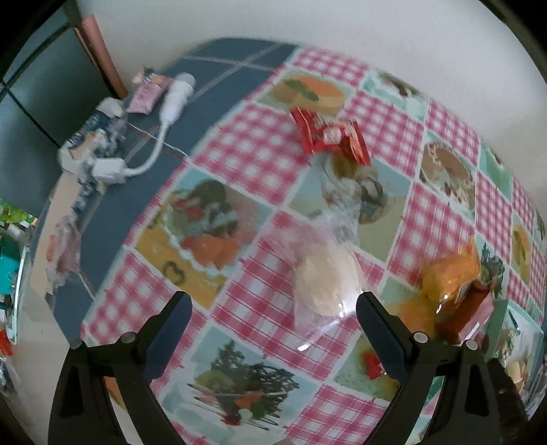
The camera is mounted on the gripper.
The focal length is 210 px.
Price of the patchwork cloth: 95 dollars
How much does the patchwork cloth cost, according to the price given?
The patchwork cloth costs 95 dollars.
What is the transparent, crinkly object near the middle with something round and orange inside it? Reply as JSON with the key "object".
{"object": "clear plastic bag"}
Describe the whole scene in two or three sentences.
A patchwork cloth with floral and pink checked squares is spread out, with a clear plastic bag holding something round and orange near the middle. Several small shiny packets in red, orange and other colours lie around it, and a white object with a curved cable-like part sits at the upper left. Two dark gripper fingers reach in from the bottom edge.
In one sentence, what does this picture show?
The picture shows a dark two-fingered gripper over a patchwork floral cloth scattered with small packets and a clear plastic bag.
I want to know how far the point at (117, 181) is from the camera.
~21.8 cm.
